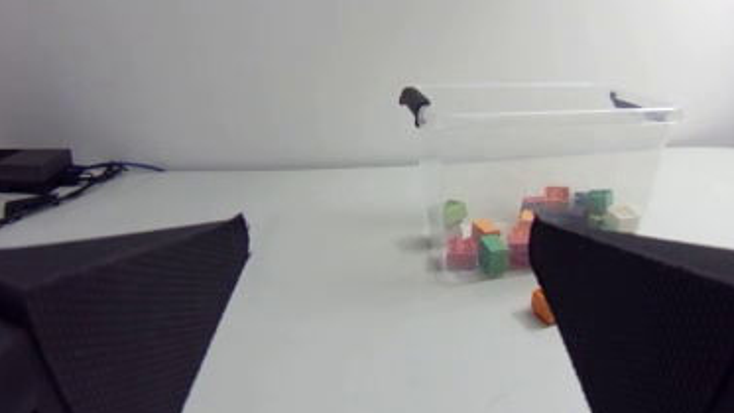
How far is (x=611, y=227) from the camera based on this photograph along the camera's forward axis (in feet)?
1.423

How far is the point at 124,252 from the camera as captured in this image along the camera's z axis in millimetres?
64

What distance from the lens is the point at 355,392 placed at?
1.035 feet

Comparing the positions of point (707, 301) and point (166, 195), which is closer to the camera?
point (707, 301)

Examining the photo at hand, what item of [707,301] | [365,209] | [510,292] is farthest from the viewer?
[365,209]

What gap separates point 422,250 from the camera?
51.8cm

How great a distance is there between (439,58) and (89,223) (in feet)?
2.115

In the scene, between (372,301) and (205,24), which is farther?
(205,24)

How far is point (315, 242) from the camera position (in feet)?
1.782

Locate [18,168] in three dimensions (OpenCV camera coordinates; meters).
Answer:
(-0.630, -0.030, 0.629)

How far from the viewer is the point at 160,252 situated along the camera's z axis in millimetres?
72

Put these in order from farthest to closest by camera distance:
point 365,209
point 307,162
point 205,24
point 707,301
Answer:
point 307,162 > point 205,24 > point 365,209 > point 707,301

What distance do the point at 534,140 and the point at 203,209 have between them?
47.1cm

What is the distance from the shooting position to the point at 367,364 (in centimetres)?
34.4

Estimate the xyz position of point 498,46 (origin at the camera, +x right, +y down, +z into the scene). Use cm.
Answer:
(24.2, -28.7, 75.1)

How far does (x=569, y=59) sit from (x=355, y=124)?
43.6 cm

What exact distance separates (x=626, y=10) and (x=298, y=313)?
82.9cm

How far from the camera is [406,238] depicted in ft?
1.799

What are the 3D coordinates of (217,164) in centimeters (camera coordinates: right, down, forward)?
(-28.3, -7.2, 80.9)

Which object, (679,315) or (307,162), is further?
(307,162)

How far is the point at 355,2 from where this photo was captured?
0.708m

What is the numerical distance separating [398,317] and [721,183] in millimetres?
644

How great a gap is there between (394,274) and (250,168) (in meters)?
0.447
